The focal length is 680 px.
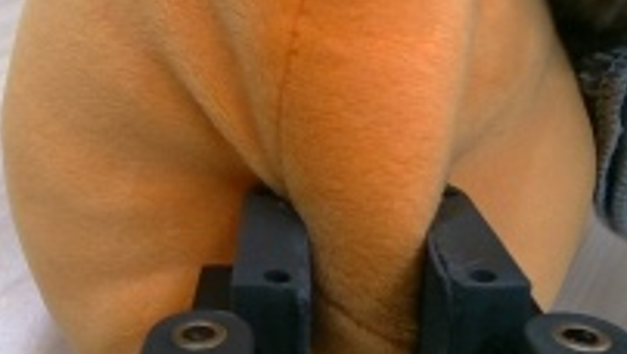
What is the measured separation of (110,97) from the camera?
9.1 cm

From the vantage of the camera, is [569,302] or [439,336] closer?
[439,336]

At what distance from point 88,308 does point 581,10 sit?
10.4 centimetres

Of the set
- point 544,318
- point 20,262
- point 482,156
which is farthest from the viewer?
point 20,262

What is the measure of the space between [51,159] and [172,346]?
44 mm

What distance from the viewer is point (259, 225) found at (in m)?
0.088

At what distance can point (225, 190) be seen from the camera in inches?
3.78

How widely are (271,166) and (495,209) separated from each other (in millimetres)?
39

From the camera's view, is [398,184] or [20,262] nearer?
[398,184]

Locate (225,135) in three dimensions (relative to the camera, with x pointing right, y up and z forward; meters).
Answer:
(-0.011, 0.005, 0.087)

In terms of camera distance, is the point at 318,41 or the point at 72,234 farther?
the point at 72,234

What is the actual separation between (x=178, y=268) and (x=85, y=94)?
0.028 metres

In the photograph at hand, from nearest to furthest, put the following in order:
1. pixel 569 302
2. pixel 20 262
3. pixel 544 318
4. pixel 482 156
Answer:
pixel 544 318
pixel 482 156
pixel 20 262
pixel 569 302

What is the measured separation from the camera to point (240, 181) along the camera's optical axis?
9.6 cm

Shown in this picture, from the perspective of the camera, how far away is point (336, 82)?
0.078 metres

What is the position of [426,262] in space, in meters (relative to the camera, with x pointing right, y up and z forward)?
(0.014, -0.011, 0.084)

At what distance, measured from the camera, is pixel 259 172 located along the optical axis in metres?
0.089

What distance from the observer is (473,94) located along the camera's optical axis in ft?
0.295

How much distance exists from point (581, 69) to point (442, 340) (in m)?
0.079

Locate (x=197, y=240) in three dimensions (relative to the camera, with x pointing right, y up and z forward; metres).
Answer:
(-0.017, -0.009, 0.098)

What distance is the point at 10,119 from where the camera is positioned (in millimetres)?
106

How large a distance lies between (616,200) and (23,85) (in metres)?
0.121

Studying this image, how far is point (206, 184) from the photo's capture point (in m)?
0.095
